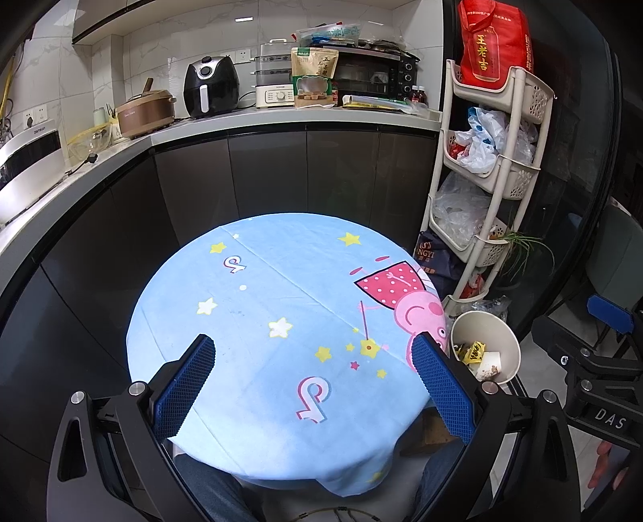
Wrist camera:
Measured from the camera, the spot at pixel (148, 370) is 28.8 cm away.
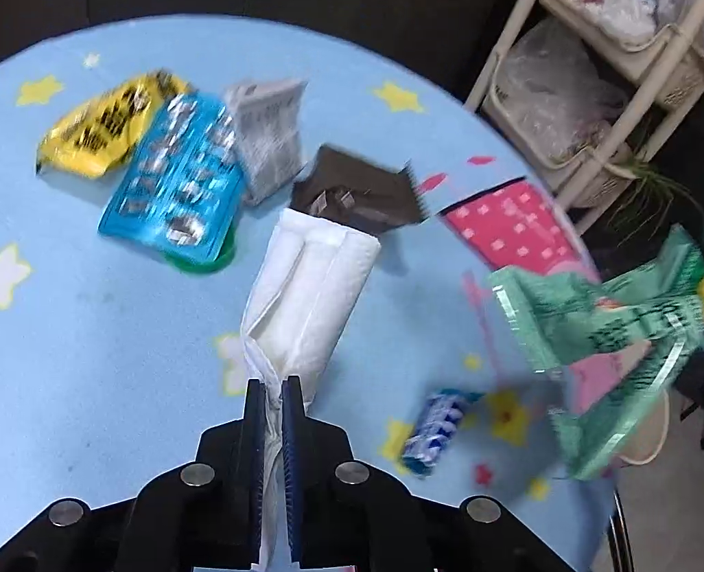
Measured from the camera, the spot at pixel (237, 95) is 17.6 cm away.
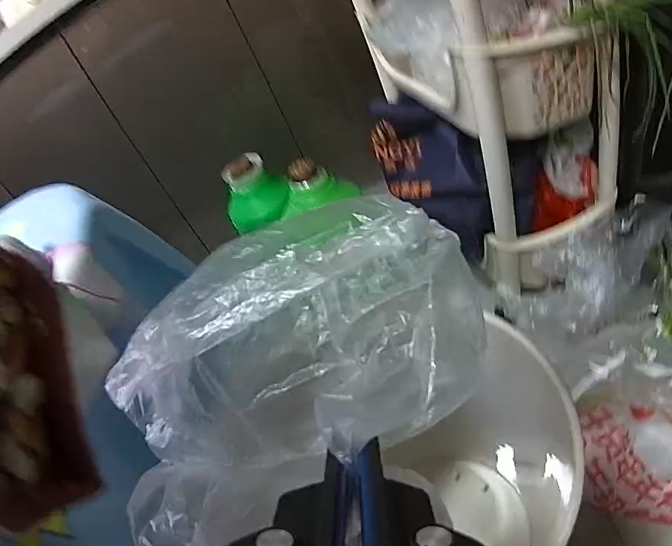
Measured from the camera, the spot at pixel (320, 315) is 12.4 cm away.
